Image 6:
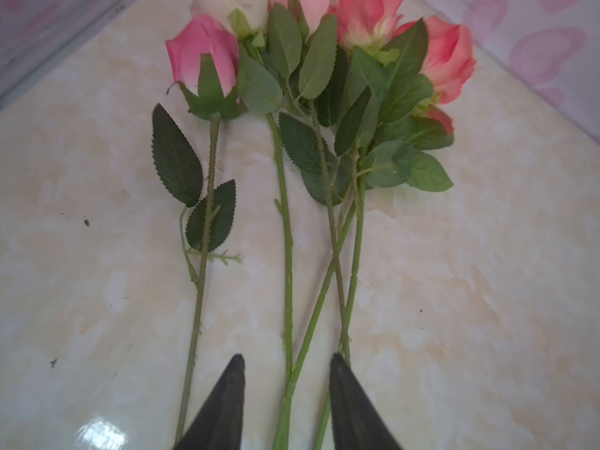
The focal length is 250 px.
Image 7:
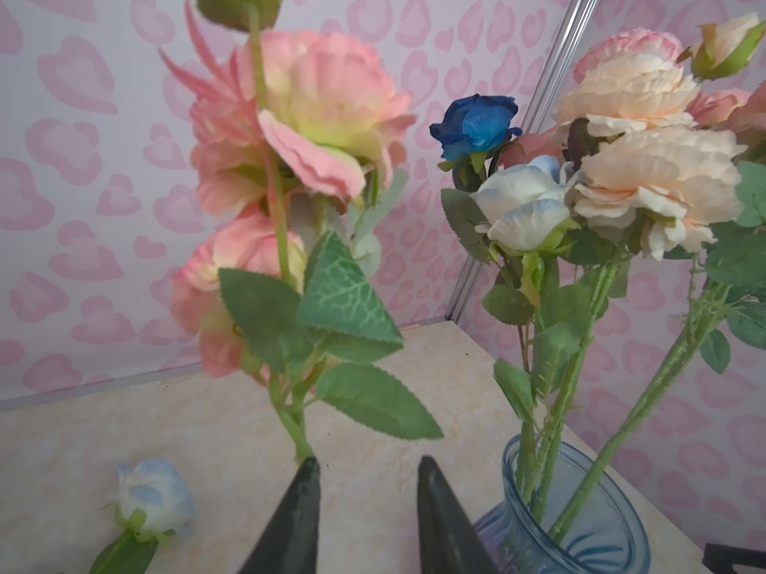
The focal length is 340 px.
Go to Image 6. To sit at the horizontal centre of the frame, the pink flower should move right.
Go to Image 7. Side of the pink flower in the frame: right.
